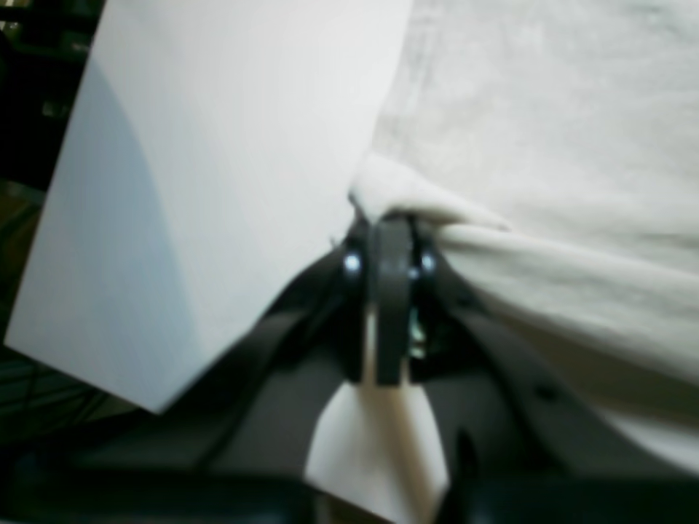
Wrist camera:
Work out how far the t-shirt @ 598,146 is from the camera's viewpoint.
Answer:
approx. 17.3 centimeters
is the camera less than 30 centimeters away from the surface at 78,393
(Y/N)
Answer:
N
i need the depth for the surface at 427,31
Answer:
approx. 20.4 centimeters
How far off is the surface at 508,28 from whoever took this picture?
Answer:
approx. 19.1 centimeters
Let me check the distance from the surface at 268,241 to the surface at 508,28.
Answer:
approx. 16.8 centimeters
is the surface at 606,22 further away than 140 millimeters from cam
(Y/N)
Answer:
Y
